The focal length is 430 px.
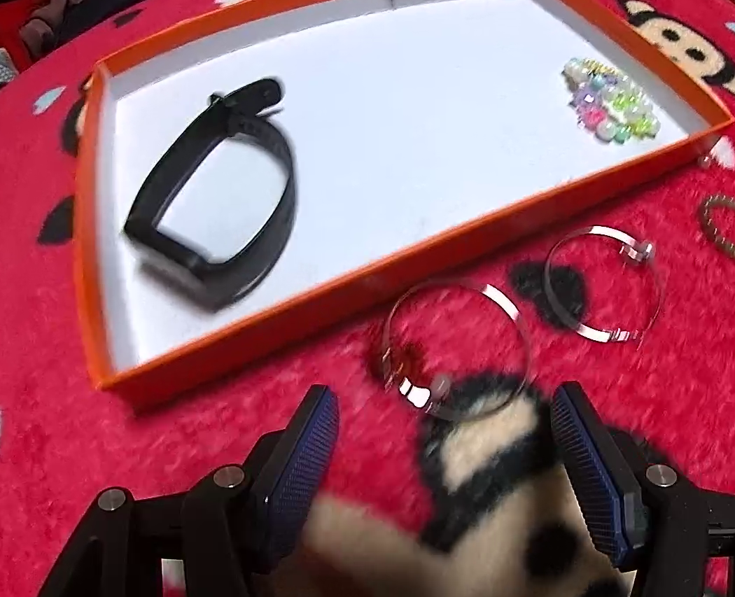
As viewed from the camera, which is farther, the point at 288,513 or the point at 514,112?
the point at 514,112

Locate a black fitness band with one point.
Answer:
(220, 204)

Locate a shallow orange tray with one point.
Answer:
(331, 273)

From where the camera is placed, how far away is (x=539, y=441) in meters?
0.123

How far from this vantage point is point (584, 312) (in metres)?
0.142

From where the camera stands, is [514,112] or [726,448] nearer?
[726,448]

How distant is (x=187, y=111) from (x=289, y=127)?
0.063 m

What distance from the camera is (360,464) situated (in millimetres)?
125

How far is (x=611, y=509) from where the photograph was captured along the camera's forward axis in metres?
0.065

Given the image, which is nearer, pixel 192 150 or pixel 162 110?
pixel 192 150

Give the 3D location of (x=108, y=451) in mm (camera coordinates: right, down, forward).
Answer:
(-97, 55, 130)

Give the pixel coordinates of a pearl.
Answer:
[617, 101]

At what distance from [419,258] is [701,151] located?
0.563 ft

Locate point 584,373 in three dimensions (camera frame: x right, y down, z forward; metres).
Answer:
(0.073, 0.026, 0.131)

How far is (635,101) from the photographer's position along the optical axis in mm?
186

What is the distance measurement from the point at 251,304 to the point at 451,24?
0.683 ft

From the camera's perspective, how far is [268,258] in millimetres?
148

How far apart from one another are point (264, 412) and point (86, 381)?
0.079 metres

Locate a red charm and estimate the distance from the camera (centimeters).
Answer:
[409, 363], 13.6 centimeters

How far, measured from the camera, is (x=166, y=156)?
15.7 cm

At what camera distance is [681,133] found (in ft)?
0.604
